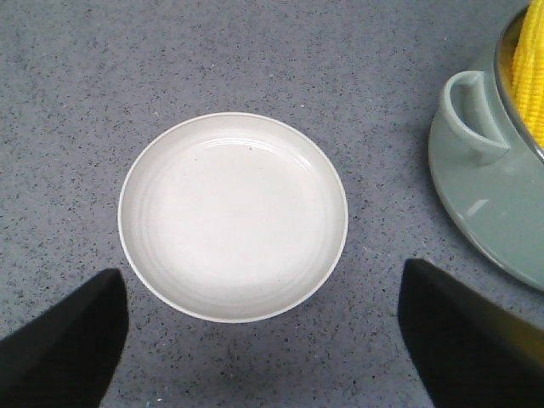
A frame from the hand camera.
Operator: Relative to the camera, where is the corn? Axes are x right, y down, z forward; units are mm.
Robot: (197, -90, 316)
